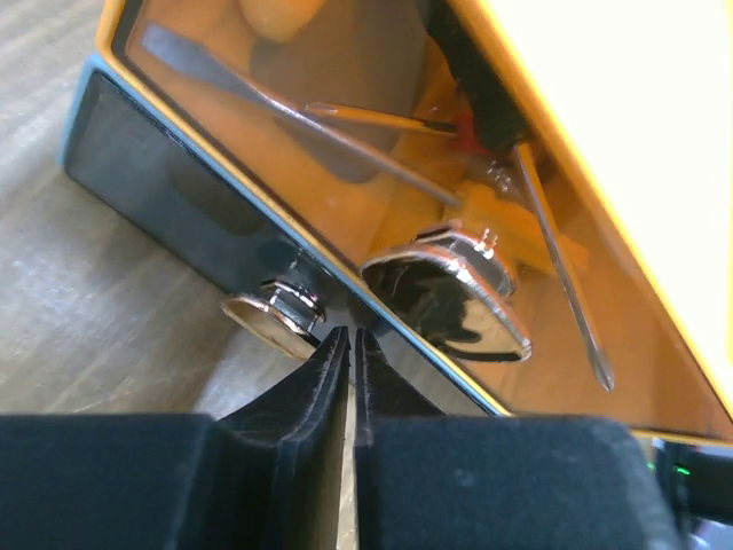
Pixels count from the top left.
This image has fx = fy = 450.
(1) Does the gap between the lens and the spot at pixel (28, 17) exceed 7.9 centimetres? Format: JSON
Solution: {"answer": true}
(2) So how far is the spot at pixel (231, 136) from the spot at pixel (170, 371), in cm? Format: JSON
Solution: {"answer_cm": 10.2}
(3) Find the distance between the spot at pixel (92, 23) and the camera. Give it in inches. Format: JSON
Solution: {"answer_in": 6.3}
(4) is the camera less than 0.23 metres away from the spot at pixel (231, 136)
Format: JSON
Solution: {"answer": true}
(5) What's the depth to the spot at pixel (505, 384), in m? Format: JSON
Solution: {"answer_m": 0.146}
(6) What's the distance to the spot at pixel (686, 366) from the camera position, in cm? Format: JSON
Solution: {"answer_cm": 10.0}
